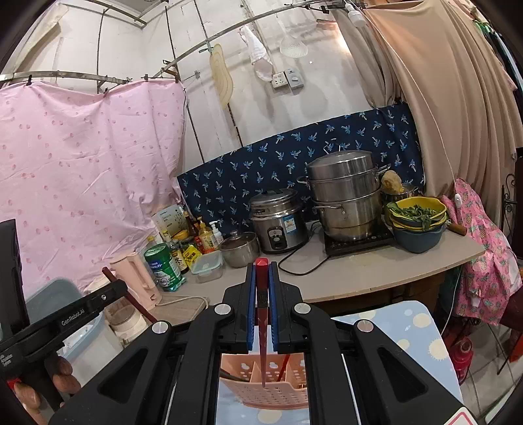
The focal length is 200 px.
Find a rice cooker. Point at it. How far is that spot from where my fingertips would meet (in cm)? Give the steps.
Where the fingertips would meet: pixel (264, 275), depth ≈ 12.9 cm
Rice cooker: pixel (278, 223), depth ≈ 85.6 cm
Ahead = object depth - fingertip depth = 85.6 - 12.9 = 72.7 cm
Right of the fingertips ≈ 6.5 cm
Down from the fingertips ≈ -2.1 cm
Distance = √(ahead² + right² + down²) = √(72.7² + 6.5² + (-2.1)²) = 73.0 cm
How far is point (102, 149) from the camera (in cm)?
71.1
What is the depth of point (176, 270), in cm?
87.1
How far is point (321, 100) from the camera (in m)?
0.977
